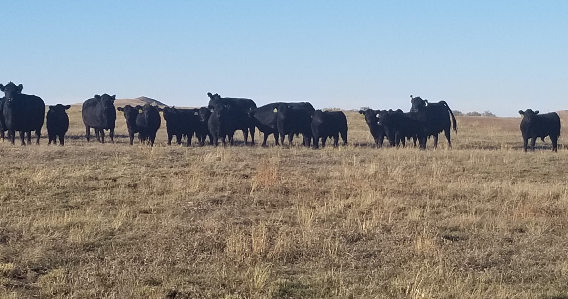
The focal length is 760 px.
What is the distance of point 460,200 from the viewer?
12.2m

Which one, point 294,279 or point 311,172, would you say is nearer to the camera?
point 294,279

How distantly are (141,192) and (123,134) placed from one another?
1958 cm

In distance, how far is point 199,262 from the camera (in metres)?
8.20

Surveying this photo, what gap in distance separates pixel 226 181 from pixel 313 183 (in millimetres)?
1558

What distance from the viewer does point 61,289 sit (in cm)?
721

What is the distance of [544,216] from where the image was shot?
1076 centimetres

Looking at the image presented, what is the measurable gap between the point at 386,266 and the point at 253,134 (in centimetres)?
2052

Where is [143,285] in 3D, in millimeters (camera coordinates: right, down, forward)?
(-1349, 1310, 7314)

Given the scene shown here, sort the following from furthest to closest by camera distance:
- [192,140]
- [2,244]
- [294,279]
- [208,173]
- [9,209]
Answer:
[192,140] > [208,173] > [9,209] > [2,244] > [294,279]

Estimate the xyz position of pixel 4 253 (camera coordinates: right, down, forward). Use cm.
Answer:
(-311, 116, 846)

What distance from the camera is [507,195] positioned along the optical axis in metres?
12.4

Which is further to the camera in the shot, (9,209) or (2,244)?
(9,209)

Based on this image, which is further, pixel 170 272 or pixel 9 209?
pixel 9 209

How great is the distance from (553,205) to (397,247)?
384 cm

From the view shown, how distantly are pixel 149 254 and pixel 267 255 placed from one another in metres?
1.33

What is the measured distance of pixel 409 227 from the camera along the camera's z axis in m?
10.00

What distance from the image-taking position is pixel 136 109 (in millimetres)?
26312

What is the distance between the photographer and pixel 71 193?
1223 cm

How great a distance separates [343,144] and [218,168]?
10.7 metres

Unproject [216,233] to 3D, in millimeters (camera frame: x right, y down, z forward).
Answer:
(-836, 1047, 9461)

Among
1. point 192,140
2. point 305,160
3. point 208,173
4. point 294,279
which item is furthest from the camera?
point 192,140

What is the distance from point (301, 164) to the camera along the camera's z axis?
652 inches
